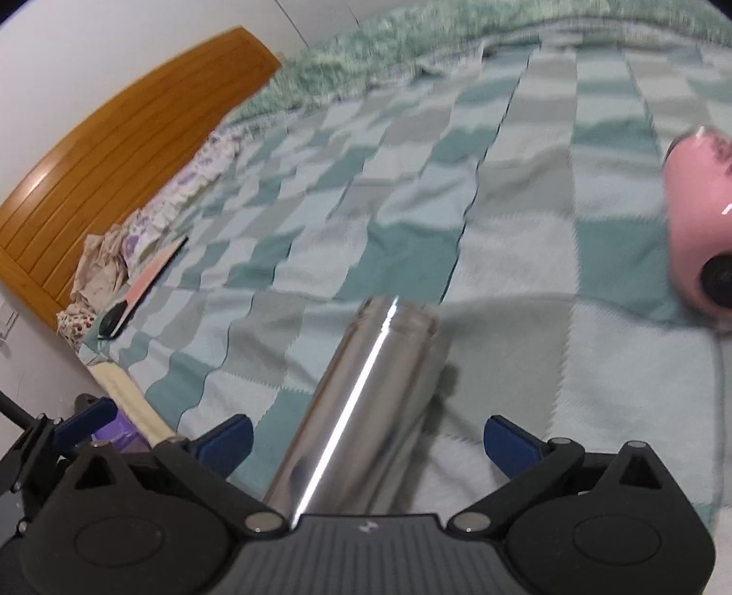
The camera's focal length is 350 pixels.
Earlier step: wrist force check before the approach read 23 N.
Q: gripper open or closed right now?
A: open
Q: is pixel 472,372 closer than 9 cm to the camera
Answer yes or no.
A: No
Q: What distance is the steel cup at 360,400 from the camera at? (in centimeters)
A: Approximately 17.1 cm
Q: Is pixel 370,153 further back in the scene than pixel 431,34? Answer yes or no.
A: No
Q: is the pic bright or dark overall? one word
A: bright
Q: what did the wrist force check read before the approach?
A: 23 N
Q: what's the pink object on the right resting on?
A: the checkered bedspread
